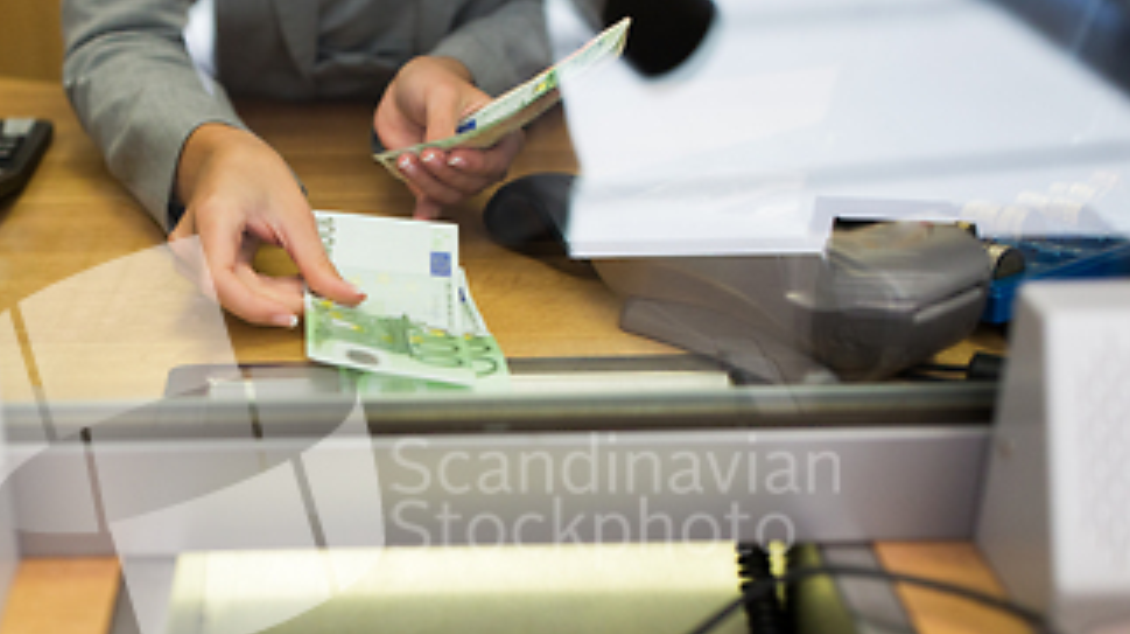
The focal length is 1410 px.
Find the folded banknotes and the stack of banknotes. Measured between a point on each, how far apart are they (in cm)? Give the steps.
Folded banknotes: pixel (523, 99), depth ≈ 75.1 cm
Stack of banknotes: pixel (400, 306), depth ≈ 72.5 cm
Offset across the image ≈ 13.0 cm
Depth offset = 75.1 - 72.5 = 2.6 cm
Distance = sqrt(offset across the image^2 + depth offset^2) = sqrt(13.0^2 + 2.6^2) = 13.3 cm
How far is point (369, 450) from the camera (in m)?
0.608
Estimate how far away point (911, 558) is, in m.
0.610
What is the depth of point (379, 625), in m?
0.646
